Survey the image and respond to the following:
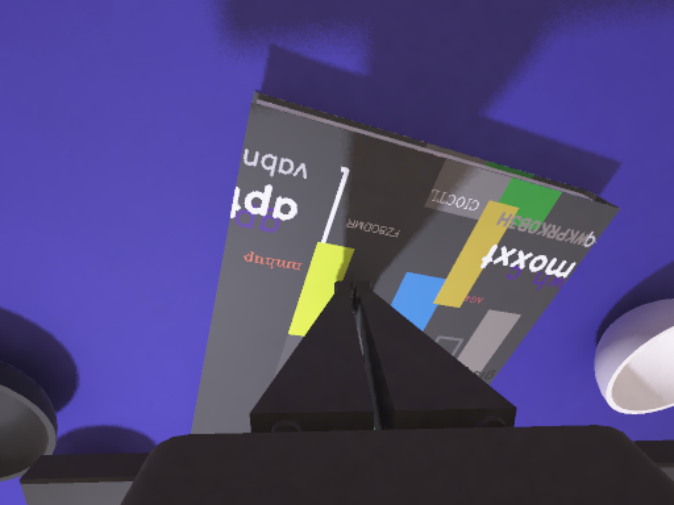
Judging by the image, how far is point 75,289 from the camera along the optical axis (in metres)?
0.16

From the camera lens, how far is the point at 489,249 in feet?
0.51

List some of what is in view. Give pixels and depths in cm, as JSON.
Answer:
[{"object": "book", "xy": [386, 234], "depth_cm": 14.3}, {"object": "bowl", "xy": [647, 368], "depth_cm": 23.6}]

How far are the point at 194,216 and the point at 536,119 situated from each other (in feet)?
0.47

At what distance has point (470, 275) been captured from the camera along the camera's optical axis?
16.0 centimetres

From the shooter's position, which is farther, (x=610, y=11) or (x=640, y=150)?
(x=640, y=150)

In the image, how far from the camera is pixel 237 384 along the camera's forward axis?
17.6 cm

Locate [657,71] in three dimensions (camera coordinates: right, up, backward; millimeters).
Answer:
(125, 71, -145)

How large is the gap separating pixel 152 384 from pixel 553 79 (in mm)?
231

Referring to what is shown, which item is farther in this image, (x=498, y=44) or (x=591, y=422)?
(x=591, y=422)

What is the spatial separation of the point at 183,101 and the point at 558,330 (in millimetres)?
228

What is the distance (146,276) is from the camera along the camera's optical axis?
0.527 ft

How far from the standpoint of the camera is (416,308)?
0.17 m

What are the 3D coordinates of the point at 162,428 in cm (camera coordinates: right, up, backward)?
(-10.1, -10.2, -21.5)

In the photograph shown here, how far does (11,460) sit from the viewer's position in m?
0.18

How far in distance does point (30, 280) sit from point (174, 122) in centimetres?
9.3

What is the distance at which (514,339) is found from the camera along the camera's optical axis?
0.615 feet

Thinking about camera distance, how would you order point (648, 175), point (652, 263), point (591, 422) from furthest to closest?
1. point (591, 422)
2. point (652, 263)
3. point (648, 175)
